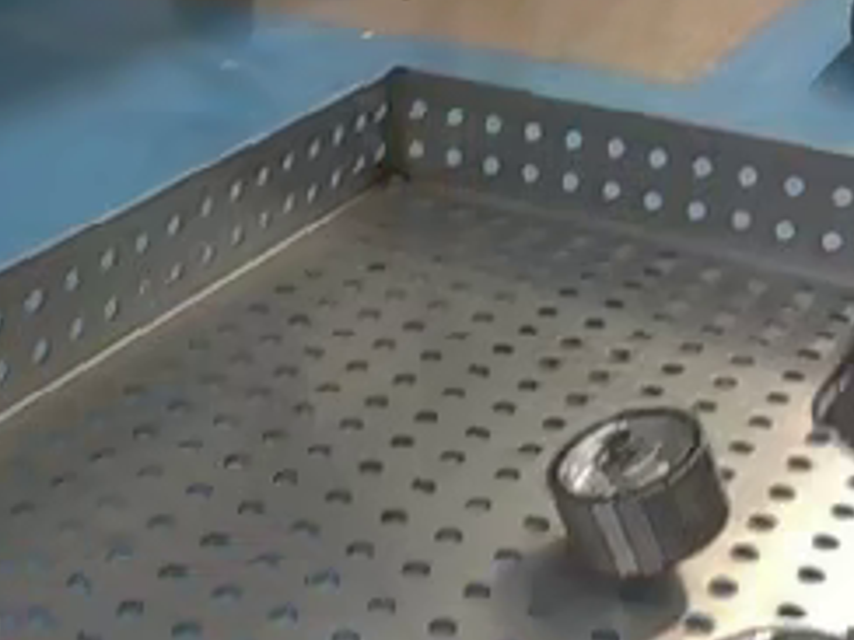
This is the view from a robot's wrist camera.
From the image, the width of the metal roller at (638, 494) is estimated at 3.2 cm.
